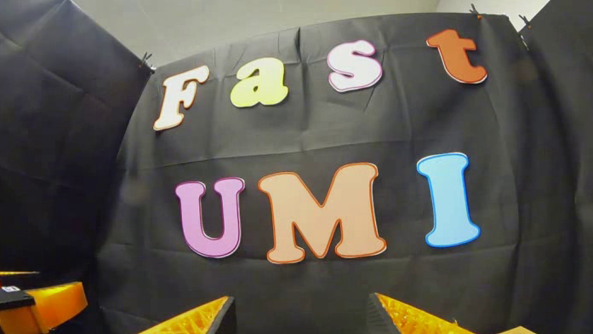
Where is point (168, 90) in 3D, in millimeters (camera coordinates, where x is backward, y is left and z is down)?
(-1151, 581, -411)

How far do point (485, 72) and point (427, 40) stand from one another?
25.1cm

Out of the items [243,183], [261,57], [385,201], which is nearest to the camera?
[385,201]

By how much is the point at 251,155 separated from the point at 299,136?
0.569ft

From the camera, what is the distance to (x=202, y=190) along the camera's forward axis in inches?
36.78

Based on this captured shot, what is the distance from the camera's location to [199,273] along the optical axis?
2.774ft

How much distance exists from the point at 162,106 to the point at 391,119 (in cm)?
94.8

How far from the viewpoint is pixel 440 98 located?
79.7 cm

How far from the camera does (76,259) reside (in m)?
0.782

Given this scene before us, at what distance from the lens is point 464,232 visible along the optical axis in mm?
666

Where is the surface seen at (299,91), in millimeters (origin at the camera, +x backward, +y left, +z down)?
(-963, -10, -305)

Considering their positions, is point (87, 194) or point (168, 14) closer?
point (87, 194)

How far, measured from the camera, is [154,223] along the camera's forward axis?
3.121 feet

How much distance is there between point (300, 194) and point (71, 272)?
954 millimetres

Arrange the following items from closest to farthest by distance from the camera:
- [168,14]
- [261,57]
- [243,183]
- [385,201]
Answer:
[385,201]
[243,183]
[261,57]
[168,14]

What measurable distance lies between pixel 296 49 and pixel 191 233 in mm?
877

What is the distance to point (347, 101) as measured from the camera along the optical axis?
2.933ft

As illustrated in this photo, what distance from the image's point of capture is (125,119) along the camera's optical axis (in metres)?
1.087

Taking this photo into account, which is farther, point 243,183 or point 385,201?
point 243,183

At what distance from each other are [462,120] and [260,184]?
683 mm

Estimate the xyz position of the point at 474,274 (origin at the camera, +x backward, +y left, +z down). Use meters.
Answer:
(-0.619, -0.507, 0.328)

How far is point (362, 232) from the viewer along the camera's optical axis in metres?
0.758

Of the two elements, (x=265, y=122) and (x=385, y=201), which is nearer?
(x=385, y=201)
